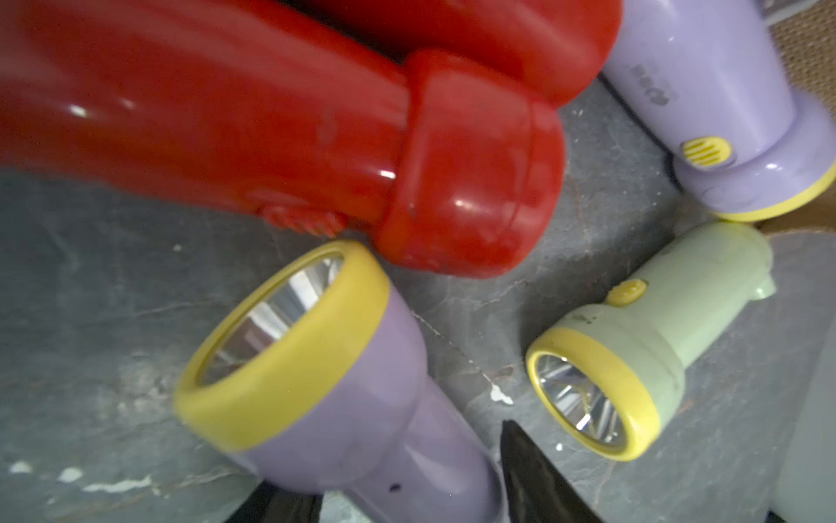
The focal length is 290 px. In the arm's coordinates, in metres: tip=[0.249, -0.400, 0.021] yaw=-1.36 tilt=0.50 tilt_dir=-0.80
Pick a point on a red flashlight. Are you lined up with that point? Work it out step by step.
Red flashlight: pixel (317, 135)
Spot straight below the gripper: (415, 430)
Offset right in the image: about -0.027 m
Offset up in the image: about 0.078 m
Image right, in the arm's axes = (cos(yaw), sin(yaw)) = (cos(-1.36), sin(-1.36)) = (0.209, -0.978)
Image up, in the arm's axes = (-sin(yaw), cos(yaw)) = (0.978, 0.209)
Move = offset right * image right + offset up * image up = -0.027 * (0.209, -0.978) + 0.078 * (0.978, 0.209) = (0.071, 0.043) m
Target = tip + move = (0.249, -0.400) + (0.071, 0.043) = (0.320, -0.357) m
Length of the move = sqrt(0.071^2 + 0.043^2) = 0.083 m
Lined up (within 0.02 m)? 0.083 >= 0.02, so no
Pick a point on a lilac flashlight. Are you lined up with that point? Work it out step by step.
Lilac flashlight: pixel (317, 362)
Spot straight below the gripper: (415, 430)
Offset right in the image: about -0.030 m
Offset up in the image: about 0.044 m
Image right, in the arm's axes = (cos(yaw), sin(yaw)) = (cos(-1.36), sin(-1.36)) = (0.209, -0.978)
Image up, in the arm's axes = (-sin(yaw), cos(yaw)) = (0.978, 0.209)
Move = offset right * image right + offset up * image up = -0.030 * (0.209, -0.978) + 0.044 * (0.978, 0.209) = (0.037, 0.039) m
Target = tip + move = (0.249, -0.400) + (0.037, 0.039) = (0.286, -0.361) m
Length of the move = sqrt(0.037^2 + 0.039^2) = 0.054 m
Lined up (within 0.02 m)? 0.054 >= 0.02, so no
